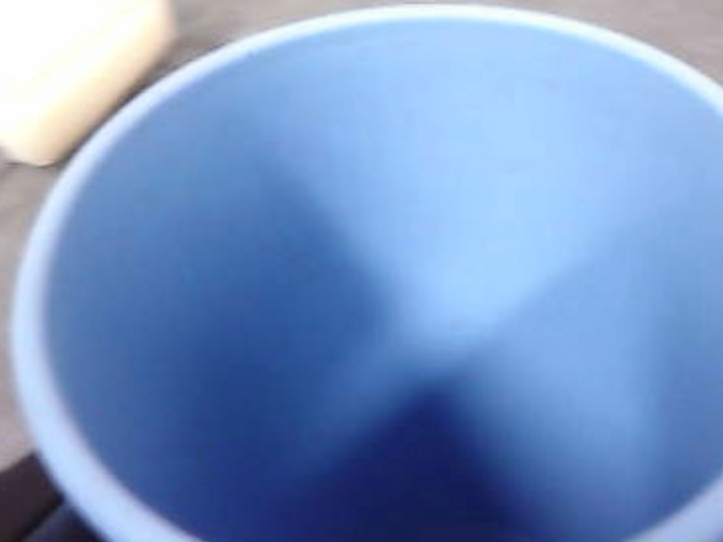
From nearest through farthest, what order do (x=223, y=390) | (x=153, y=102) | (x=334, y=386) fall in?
(x=153, y=102) → (x=223, y=390) → (x=334, y=386)

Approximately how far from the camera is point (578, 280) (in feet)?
0.399

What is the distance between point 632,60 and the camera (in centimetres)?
9.8

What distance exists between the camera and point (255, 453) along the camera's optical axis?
5.18 inches

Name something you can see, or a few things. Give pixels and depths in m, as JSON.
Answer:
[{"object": "empty cup", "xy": [420, 342], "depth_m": 0.141}]

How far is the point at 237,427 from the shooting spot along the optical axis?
0.126 metres

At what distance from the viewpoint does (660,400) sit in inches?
4.42

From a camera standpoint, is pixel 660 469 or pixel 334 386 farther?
pixel 334 386

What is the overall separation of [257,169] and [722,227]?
56 millimetres

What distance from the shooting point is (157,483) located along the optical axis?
0.103m

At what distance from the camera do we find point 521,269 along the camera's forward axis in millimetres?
127

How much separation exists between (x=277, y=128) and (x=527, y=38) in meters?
0.033

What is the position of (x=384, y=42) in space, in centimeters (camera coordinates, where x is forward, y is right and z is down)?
(10.8, 0.3, -2.8)

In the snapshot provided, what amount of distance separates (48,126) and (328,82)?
219 millimetres

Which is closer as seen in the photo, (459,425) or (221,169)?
(221,169)

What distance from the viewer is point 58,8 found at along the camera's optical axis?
30.6cm

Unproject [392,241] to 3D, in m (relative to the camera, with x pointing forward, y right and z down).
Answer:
(0.129, 0.004, -0.004)

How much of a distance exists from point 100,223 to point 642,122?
61 mm
